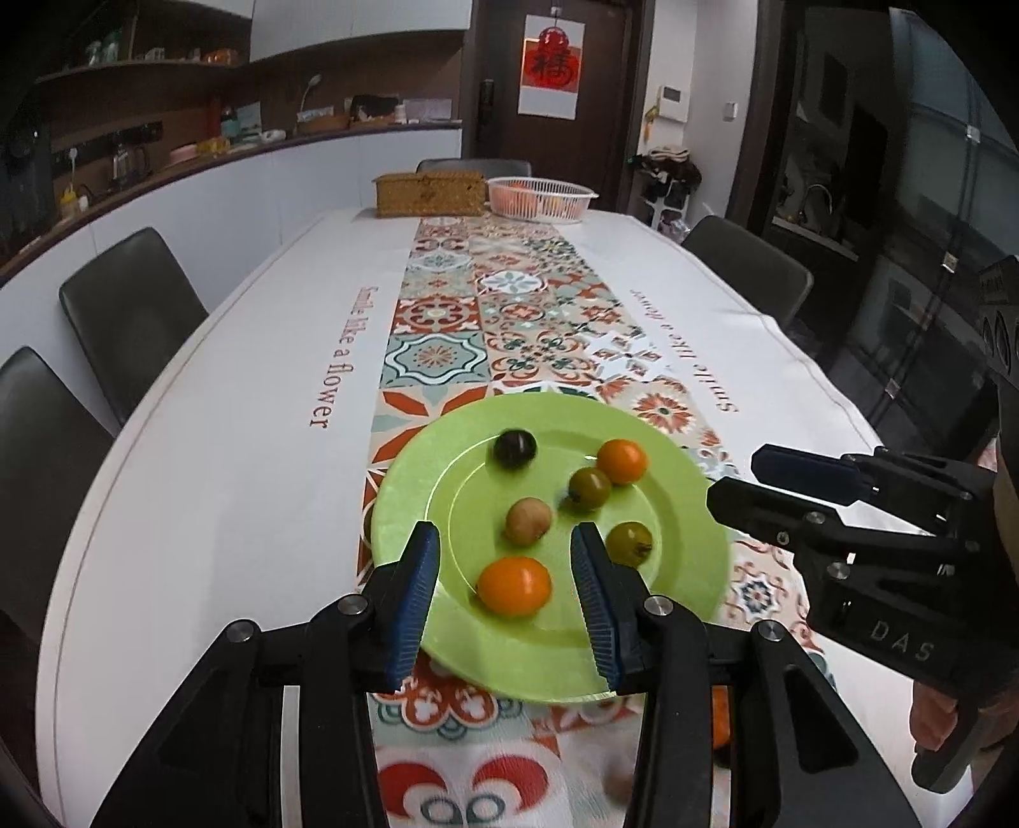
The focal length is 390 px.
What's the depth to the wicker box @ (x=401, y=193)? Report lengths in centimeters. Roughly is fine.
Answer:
Approximately 75 cm.
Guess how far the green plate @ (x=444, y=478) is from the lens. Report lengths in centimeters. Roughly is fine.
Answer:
Somewhere near 24 cm.
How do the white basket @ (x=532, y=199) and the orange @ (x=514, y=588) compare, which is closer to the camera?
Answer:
The orange sits closer.
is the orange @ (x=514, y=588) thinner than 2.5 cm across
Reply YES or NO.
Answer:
NO
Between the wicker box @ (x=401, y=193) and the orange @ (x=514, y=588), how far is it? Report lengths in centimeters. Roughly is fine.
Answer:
Somewhere around 87 cm.
